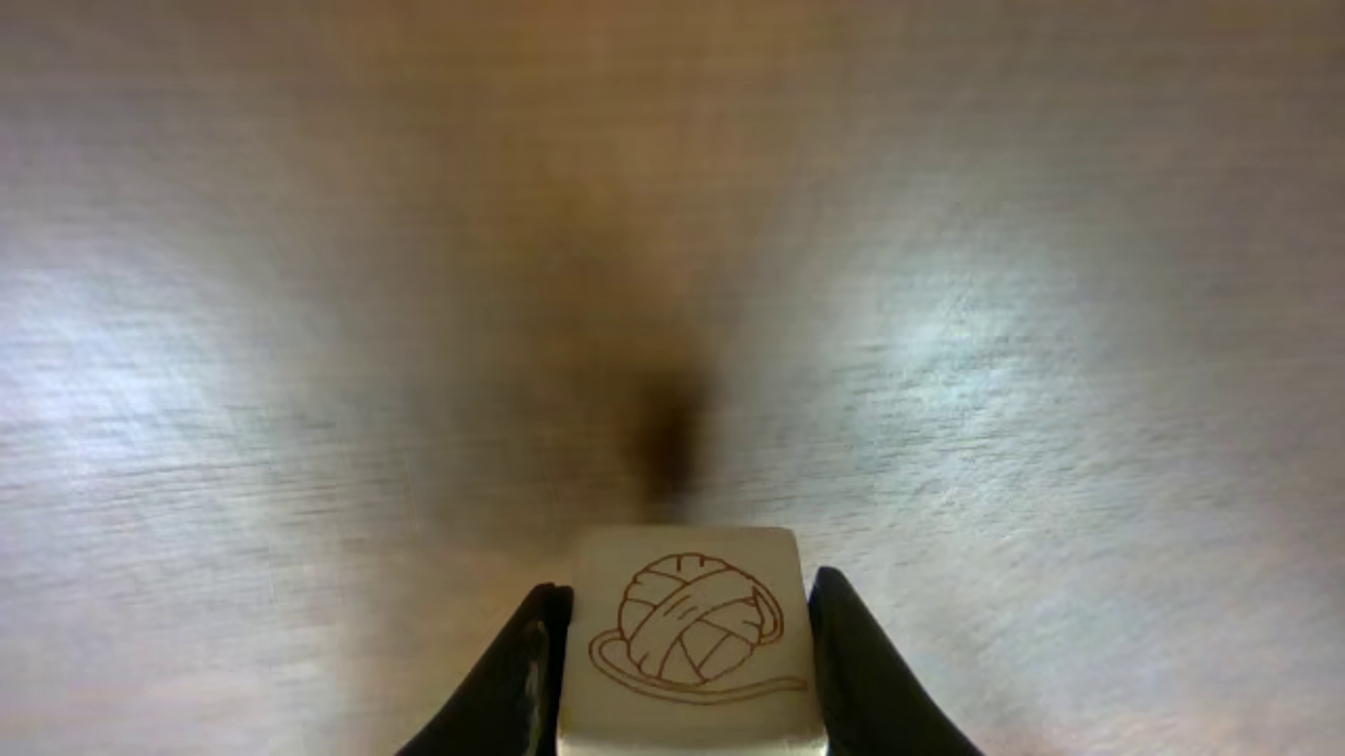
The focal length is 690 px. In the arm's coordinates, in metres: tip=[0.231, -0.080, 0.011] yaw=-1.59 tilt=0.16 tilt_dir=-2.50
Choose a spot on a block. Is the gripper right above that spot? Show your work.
Block: pixel (688, 643)
Where the gripper would land: (653, 500)
Error right in the picture ≈ 0.001 m
Error up in the picture ≈ 0.013 m, ignoring height (the point only appears below the landing spot because of the viewpoint)
Picture right, in the arm's axes = (cos(yaw), sin(yaw)) = (cos(-1.59), sin(-1.59)) = (-0.019, -1.000)
Picture up, in the arm's axes = (-sin(yaw), cos(yaw)) = (1.000, -0.019)
Move = error right × picture right + error up × picture up = 0.001 × (-0.019, -1.000) + 0.013 × (1.000, -0.019) = (0.013, -0.001) m
Target = tip + move = (0.231, -0.080) + (0.013, -0.001) = (0.244, -0.081) m
Length of the move = √(0.013² + (-0.001)²) = 0.013 m
Lined up (within 0.02 m)? 0.013 < 0.02, so yes
